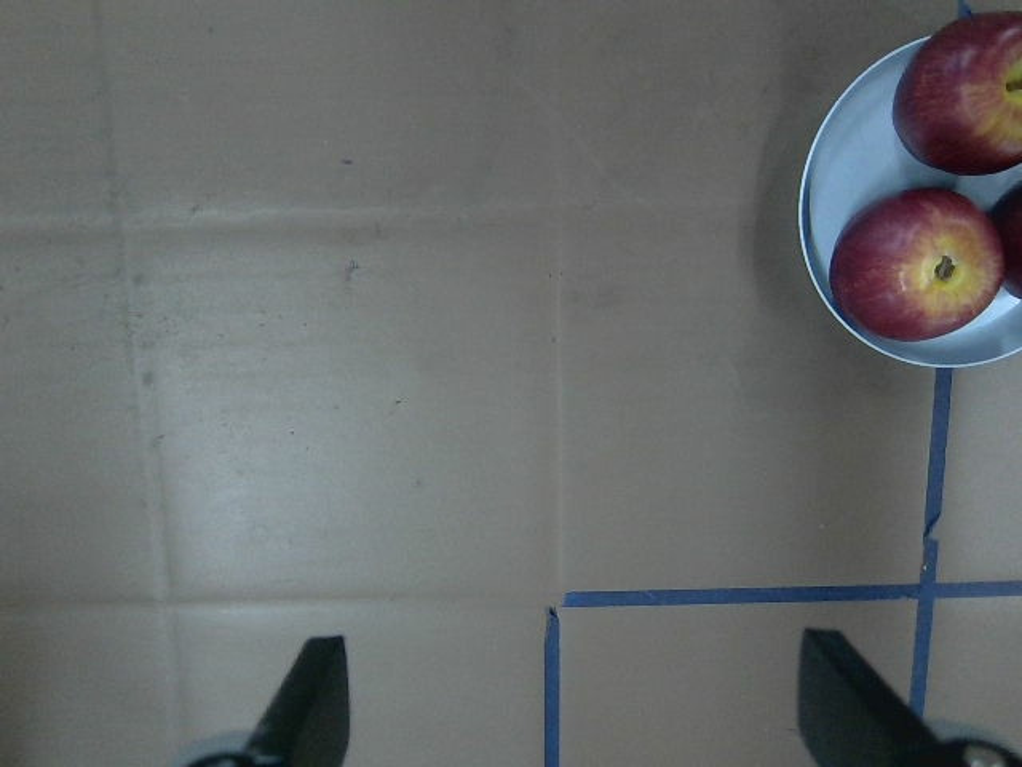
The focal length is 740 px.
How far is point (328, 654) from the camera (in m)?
0.136
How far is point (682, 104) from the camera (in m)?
0.417
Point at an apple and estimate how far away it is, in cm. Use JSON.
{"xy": [917, 264], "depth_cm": 36.5}
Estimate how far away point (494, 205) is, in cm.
42.6
